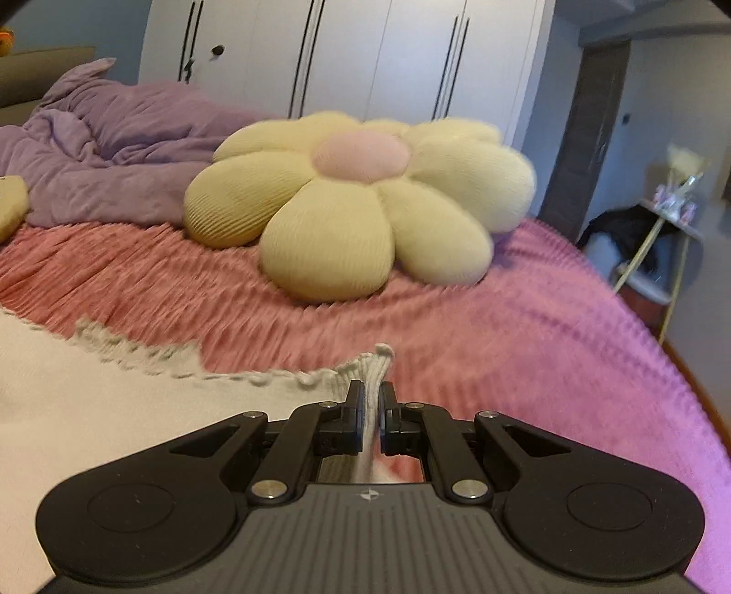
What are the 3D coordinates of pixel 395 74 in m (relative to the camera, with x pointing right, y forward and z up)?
(0.138, 1.538, 1.276)

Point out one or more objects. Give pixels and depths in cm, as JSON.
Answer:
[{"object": "bedspread", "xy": [525, 320], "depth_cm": 37.1}]

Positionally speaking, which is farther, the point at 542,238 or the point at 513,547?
the point at 542,238

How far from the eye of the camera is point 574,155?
270.0cm

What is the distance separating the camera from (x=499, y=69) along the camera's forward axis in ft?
4.726

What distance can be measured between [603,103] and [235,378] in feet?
11.585

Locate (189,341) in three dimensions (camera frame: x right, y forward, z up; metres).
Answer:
(-0.143, 0.242, -0.026)

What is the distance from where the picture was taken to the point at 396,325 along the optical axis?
13.09 inches

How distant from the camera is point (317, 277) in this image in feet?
1.141

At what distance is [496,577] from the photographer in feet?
0.113

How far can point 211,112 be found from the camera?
2.190 ft

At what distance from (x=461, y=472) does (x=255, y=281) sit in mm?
330

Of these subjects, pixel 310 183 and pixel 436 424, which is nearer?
pixel 436 424

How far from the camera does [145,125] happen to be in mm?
611

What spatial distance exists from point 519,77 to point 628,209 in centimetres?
103.7

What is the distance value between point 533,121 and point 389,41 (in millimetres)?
2212

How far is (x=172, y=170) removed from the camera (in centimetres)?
48.0

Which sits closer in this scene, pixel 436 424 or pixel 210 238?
pixel 436 424
